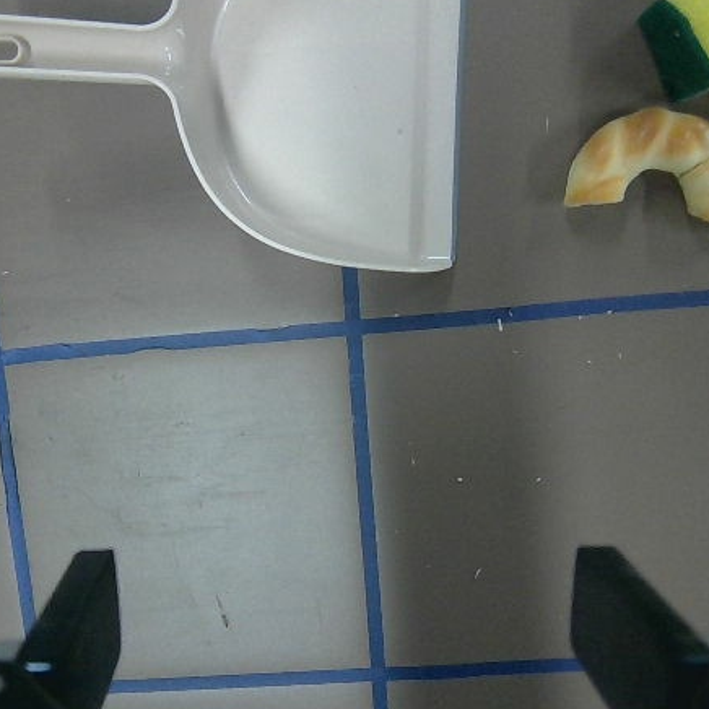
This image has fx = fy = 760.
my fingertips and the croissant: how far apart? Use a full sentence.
The straight-line distance between the gripper tips and the croissant is 38 centimeters.
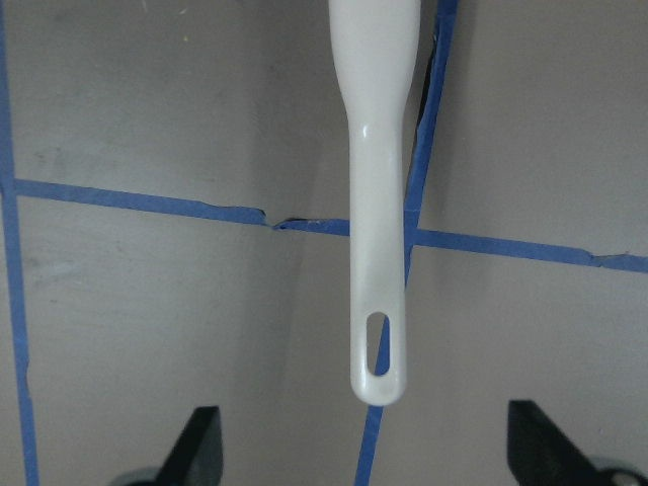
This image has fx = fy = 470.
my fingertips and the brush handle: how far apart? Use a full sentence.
The straight-line distance between the gripper tips and the brush handle is 15 centimeters.
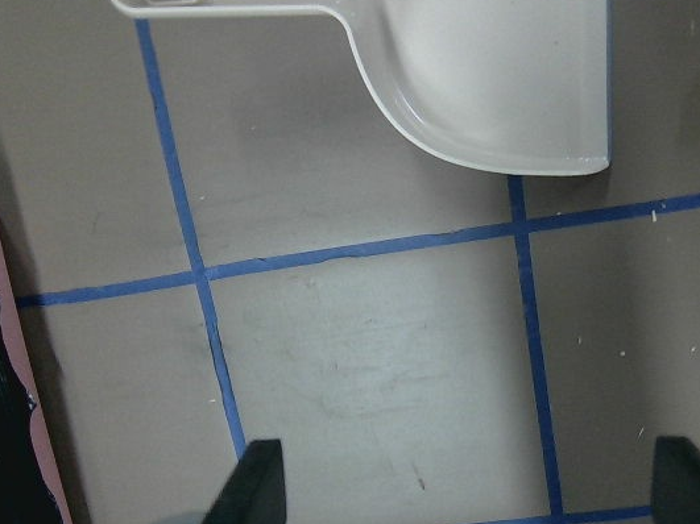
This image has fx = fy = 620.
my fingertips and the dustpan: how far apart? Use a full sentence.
The straight-line distance between the gripper tips and the dustpan is 32 centimeters.
